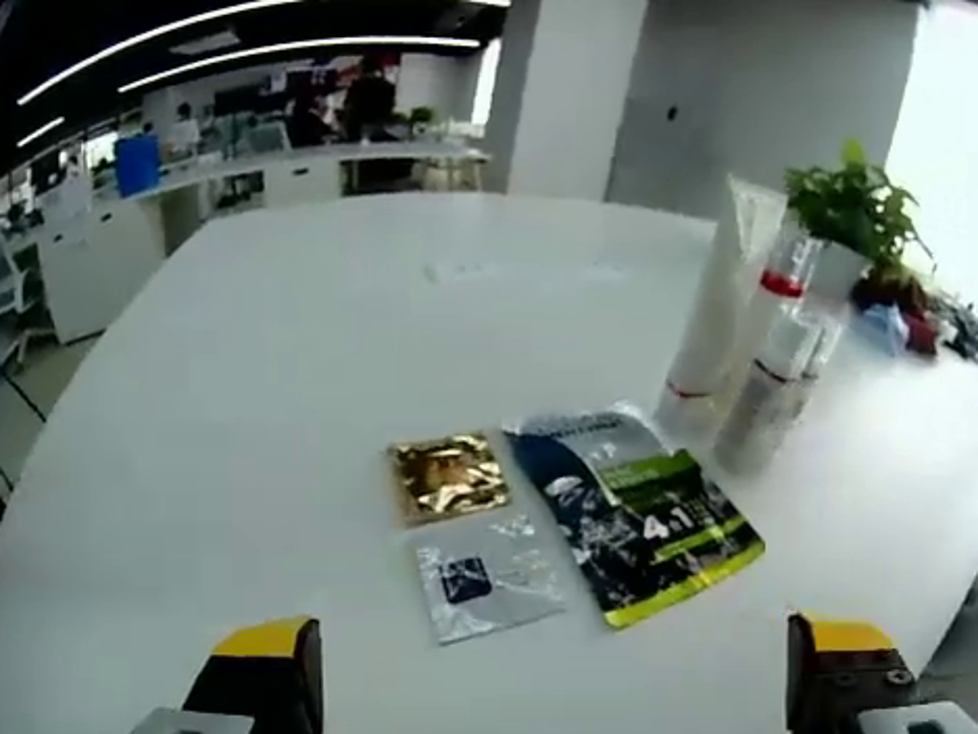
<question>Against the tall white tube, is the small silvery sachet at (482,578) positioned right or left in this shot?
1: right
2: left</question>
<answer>2</answer>
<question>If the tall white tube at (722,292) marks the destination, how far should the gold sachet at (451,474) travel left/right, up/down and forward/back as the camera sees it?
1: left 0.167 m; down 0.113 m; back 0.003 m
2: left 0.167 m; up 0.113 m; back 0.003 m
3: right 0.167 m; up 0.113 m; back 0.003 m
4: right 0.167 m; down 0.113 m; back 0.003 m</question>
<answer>3</answer>
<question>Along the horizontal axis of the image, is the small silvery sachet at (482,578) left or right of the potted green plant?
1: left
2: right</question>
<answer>1</answer>
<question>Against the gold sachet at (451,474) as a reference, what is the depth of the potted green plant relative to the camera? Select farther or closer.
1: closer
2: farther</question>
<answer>2</answer>
